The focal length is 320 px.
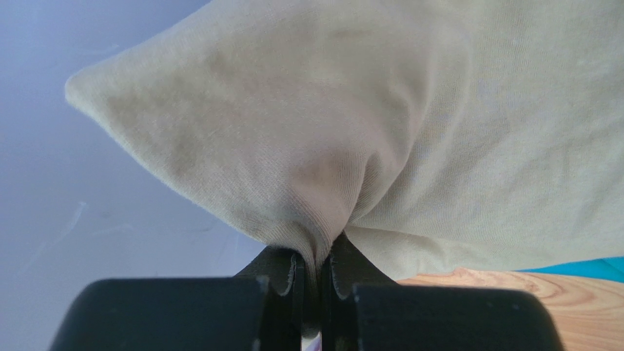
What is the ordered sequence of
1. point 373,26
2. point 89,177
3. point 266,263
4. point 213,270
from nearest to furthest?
point 266,263 → point 373,26 → point 89,177 → point 213,270

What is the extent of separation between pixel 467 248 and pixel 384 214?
5.5cm

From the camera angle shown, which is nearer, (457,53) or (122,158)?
(457,53)

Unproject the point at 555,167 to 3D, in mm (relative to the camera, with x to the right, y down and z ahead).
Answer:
(119, -5, 157)

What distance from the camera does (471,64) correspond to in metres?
0.14

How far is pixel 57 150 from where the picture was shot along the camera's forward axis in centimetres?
14.8

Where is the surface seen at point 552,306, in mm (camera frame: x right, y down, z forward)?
(183, 99, 243)

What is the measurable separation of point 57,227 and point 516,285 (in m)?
0.31

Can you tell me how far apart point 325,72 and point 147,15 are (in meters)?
0.11

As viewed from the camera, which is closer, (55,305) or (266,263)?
(266,263)

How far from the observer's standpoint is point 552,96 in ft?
0.48

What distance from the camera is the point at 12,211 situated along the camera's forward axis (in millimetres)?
138

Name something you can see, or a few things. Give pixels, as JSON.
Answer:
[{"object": "tan t-shirt", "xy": [351, 110]}]

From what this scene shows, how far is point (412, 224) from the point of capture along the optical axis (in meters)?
0.17

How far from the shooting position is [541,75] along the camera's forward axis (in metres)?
0.14

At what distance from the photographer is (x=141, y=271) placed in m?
0.18

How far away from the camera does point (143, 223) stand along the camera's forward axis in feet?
0.60

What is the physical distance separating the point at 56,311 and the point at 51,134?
0.09 meters
